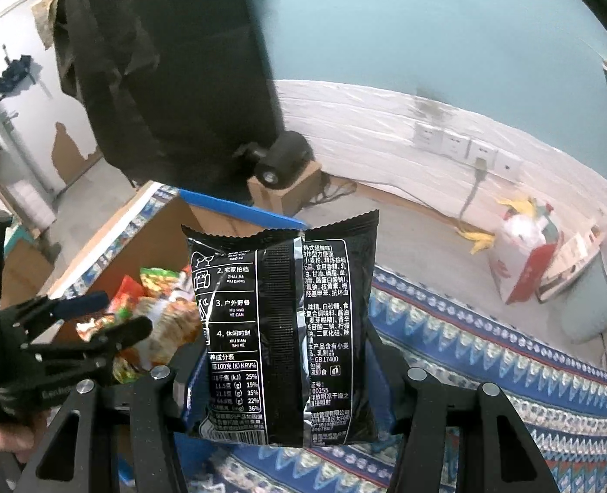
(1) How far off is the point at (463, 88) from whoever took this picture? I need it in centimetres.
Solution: The camera is 50.8 cm from the point at (463, 88).
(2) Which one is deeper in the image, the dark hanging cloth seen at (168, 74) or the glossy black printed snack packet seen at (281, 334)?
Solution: The farther one is the dark hanging cloth.
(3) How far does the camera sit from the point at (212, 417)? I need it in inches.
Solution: Roughly 3.2 in.
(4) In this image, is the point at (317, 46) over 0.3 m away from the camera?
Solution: yes
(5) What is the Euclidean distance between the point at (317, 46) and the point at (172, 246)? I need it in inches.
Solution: It comes to 27.8 in.
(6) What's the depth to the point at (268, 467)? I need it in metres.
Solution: Close to 0.204 m.
